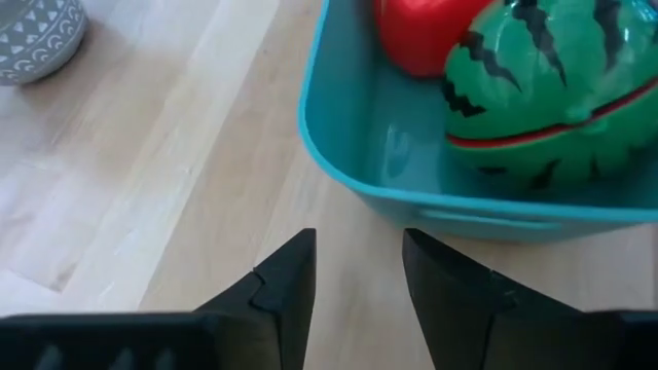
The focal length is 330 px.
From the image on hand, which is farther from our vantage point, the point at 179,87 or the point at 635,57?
the point at 179,87

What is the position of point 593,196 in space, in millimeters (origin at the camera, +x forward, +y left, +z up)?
(120, -95, -3)

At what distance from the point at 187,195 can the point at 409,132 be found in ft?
0.38

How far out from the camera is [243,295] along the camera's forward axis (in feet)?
0.21

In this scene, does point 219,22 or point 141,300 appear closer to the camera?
point 141,300

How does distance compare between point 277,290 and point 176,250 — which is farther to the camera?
point 176,250

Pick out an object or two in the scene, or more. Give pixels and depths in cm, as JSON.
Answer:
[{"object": "grey patterned pot", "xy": [37, 37], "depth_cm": 20.7}, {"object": "end wall", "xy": [339, 134], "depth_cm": 12.3}]

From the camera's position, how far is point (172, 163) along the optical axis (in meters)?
0.18

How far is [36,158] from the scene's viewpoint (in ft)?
0.70

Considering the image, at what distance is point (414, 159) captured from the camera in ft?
0.48

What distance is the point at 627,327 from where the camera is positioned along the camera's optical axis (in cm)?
3.6

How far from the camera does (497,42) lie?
9.9 cm

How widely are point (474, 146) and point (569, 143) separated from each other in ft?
0.09

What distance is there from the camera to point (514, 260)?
0.411ft

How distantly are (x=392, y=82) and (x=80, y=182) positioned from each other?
188 millimetres

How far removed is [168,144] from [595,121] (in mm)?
195

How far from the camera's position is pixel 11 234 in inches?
7.55

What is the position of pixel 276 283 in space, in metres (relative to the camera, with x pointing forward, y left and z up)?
(0.070, 0.012, -0.020)
